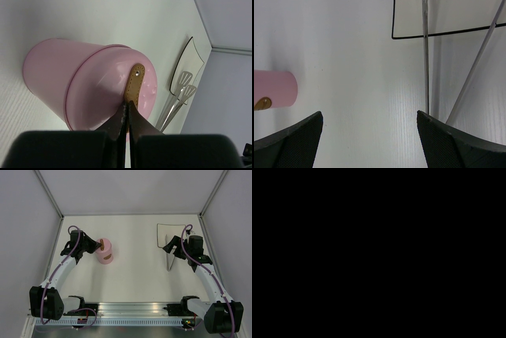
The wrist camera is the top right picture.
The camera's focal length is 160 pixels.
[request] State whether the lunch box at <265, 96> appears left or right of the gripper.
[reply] left
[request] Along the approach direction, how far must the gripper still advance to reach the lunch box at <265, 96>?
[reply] 156 millimeters
